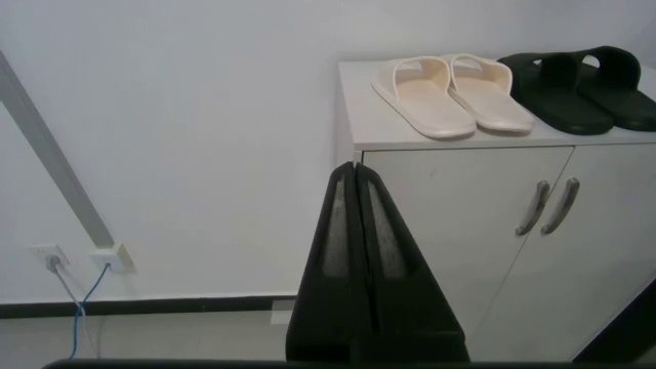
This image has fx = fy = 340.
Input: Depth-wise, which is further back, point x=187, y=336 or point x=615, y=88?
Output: point x=187, y=336
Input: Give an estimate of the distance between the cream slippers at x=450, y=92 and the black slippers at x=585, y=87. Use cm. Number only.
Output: 15.6
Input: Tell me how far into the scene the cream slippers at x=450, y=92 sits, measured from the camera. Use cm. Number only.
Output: 36.7
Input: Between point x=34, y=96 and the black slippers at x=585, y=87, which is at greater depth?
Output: point x=34, y=96
